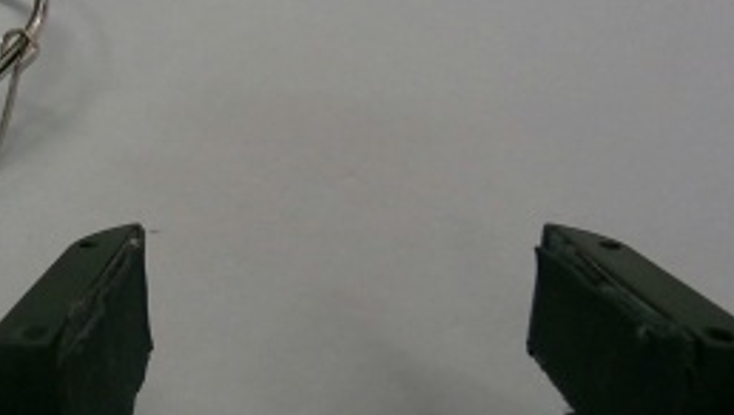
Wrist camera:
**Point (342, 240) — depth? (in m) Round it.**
0.15 metres.

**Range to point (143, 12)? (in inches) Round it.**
7 inches.

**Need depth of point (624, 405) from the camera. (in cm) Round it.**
8 centimetres.

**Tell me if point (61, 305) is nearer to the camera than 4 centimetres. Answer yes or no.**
No.

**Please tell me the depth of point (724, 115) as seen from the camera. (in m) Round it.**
0.18 metres.

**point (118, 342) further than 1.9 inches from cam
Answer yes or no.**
Yes.

